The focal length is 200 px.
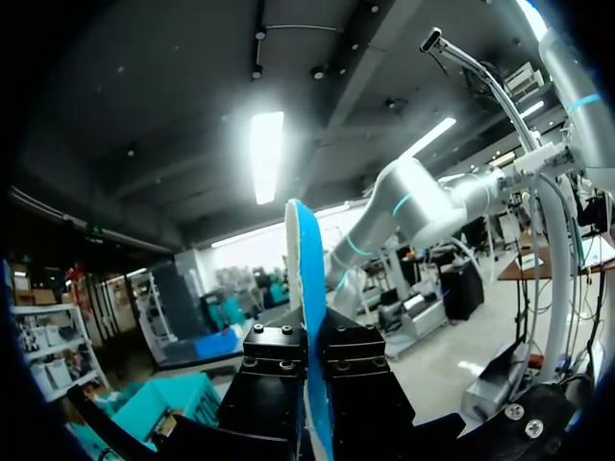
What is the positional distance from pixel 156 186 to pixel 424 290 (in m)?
4.579

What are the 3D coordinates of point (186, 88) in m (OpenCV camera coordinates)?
(-1.399, -1.629, 1.454)

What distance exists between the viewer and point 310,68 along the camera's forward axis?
1.770 metres

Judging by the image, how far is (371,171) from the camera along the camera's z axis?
201.69 inches

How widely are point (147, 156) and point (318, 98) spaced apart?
2.665 meters

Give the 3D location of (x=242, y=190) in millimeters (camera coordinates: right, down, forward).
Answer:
(-1615, -1041, 4340)

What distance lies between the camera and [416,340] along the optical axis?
1.598m

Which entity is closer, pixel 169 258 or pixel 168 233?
pixel 168 233

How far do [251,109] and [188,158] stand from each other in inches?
46.25

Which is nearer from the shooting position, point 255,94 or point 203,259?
point 255,94

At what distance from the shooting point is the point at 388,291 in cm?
226.6

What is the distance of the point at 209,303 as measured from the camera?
1.720m

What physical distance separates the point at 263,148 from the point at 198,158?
1319 millimetres

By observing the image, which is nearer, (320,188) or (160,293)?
(160,293)

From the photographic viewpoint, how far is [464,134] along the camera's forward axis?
152.67 inches

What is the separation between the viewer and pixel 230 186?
3993 mm

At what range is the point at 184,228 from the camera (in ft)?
16.390
